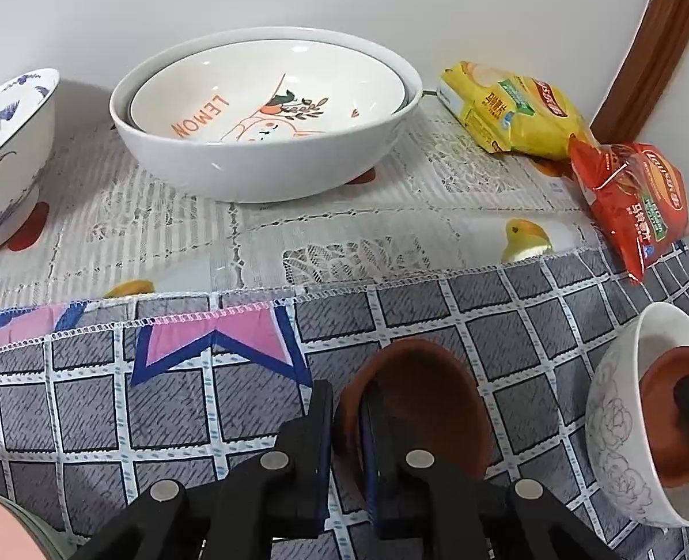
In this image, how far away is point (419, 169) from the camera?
24.9 cm

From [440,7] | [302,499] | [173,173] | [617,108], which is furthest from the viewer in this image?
[617,108]

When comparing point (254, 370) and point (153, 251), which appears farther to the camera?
point (153, 251)

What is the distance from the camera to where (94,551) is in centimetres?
3.9

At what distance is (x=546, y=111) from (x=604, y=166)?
8.9 cm

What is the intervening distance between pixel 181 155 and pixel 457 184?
19.0cm

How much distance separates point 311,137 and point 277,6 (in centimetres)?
20.4

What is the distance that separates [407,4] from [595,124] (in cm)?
39.8

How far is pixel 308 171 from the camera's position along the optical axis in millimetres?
166

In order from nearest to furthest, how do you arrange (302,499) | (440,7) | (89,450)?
(302,499) → (89,450) → (440,7)

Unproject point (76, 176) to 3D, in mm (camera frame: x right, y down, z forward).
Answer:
(-210, -85, 212)

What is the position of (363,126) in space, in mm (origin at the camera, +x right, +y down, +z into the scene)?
(8, -70, 151)

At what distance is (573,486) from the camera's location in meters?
0.131

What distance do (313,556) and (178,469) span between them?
0.065 metres

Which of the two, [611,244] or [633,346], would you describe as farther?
[611,244]

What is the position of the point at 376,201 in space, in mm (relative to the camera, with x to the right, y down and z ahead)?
(20, -50, 222)

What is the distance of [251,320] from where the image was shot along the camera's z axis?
159mm

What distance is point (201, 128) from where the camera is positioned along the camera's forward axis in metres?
0.229

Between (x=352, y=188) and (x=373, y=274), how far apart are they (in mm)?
74

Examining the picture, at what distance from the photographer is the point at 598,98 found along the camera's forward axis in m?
0.400

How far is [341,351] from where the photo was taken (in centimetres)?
15.9

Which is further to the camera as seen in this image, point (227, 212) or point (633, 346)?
point (227, 212)

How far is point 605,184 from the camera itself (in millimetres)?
217
